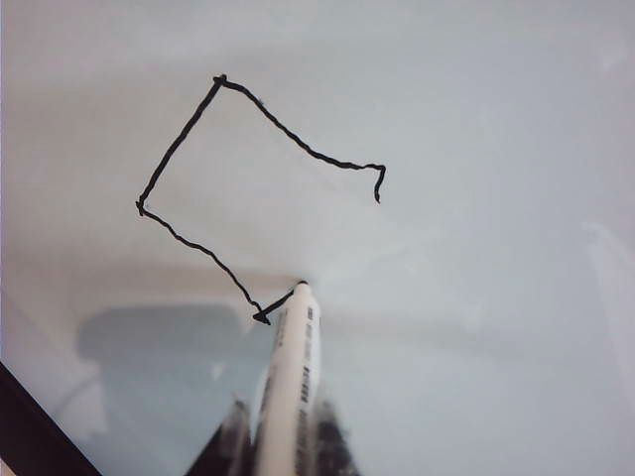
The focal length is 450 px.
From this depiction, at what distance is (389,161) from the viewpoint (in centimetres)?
15.5

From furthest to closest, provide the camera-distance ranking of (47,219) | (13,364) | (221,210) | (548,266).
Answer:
(13,364)
(47,219)
(221,210)
(548,266)

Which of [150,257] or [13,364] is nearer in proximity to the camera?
[150,257]

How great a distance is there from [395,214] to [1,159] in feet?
0.73

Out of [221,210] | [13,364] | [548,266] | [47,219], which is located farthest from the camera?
[13,364]

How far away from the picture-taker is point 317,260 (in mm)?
179

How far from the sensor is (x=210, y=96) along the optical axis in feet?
0.58

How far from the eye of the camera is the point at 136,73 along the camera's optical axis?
0.618ft

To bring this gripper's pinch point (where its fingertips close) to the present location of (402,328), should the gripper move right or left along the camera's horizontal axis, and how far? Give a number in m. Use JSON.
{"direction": "right", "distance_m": 0.039}

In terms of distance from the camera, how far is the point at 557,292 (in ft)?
0.47

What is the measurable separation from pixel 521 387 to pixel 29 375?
31.5 centimetres

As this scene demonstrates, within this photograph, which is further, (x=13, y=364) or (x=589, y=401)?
(x=13, y=364)

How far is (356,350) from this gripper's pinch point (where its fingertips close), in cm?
9.2

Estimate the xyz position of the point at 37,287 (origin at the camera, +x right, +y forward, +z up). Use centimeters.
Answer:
(-17.1, 27.2, -3.0)

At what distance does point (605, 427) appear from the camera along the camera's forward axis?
15.1 cm

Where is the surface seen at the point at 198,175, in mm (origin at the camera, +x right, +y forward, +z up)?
(-53, 191, 26)

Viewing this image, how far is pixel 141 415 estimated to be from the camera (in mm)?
267

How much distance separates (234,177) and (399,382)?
0.11 metres

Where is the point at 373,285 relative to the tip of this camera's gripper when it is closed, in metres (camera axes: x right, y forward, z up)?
(0.028, 0.076, 0.019)

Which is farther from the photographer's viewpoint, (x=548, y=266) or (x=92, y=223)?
(x=92, y=223)

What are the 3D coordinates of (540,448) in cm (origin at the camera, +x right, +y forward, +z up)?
(7.8, 16.4, -7.7)

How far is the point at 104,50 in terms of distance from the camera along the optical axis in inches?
7.54

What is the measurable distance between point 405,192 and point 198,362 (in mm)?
142

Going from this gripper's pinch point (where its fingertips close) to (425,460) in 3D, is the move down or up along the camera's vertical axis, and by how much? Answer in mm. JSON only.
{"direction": "down", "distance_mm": 56}

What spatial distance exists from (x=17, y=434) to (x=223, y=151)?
279 millimetres

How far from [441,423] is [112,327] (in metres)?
0.18

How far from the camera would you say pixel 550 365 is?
0.15 m
